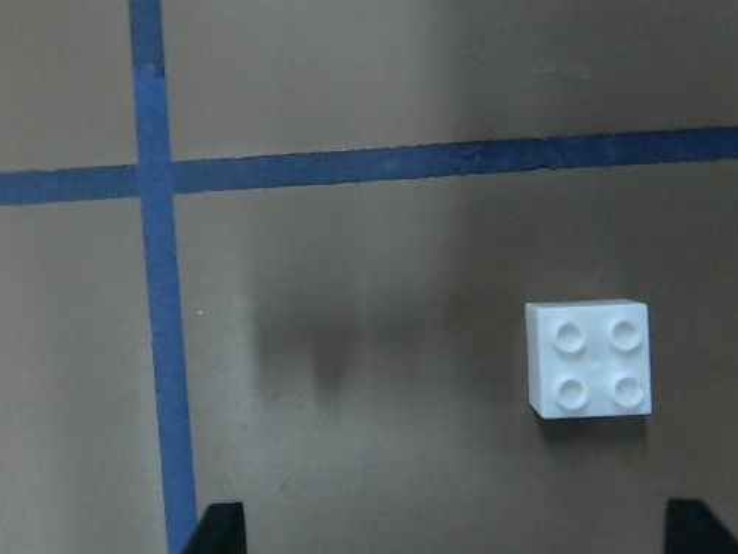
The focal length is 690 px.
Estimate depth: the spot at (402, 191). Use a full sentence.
The distance between the lens and the spot at (402, 191) is 0.22 metres.
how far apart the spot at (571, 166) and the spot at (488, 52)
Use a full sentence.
Between the spot at (571, 166) and the spot at (488, 52), the distance is 0.04 metres.
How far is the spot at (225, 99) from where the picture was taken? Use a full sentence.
By my estimate, the spot at (225, 99) is 0.22 metres from the camera.
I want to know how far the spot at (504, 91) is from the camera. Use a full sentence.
From the lens, the spot at (504, 91) is about 0.21 metres away.
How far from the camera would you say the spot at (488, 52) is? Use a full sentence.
By my estimate, the spot at (488, 52) is 0.21 metres from the camera.
